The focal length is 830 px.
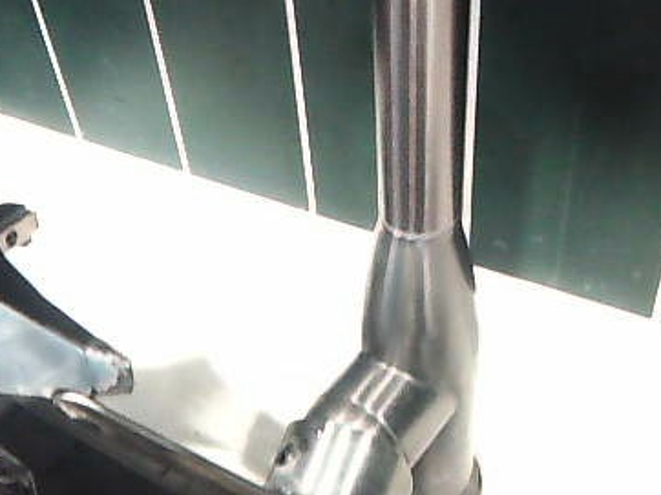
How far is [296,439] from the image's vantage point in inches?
9.86

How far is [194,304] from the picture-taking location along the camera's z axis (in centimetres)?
43.7

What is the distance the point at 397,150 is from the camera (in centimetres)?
22.4

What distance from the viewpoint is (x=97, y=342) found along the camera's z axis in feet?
0.714

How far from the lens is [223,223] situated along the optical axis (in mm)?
412

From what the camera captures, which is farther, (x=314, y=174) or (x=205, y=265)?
(x=205, y=265)

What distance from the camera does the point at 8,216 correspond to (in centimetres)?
28.3

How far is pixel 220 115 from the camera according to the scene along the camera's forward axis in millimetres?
385

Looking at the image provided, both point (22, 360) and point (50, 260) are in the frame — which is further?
point (50, 260)

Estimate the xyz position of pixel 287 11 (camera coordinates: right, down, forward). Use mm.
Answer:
(-17, -92, 327)

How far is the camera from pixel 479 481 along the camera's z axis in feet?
1.099

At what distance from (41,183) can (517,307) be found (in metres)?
0.298

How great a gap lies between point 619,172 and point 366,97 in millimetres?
100

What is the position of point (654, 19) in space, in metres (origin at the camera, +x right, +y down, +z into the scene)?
(0.097, -0.068, 0.256)

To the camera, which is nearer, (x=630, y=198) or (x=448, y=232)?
(x=448, y=232)

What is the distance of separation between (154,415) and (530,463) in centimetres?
16.8

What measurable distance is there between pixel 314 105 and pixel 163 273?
0.515 ft
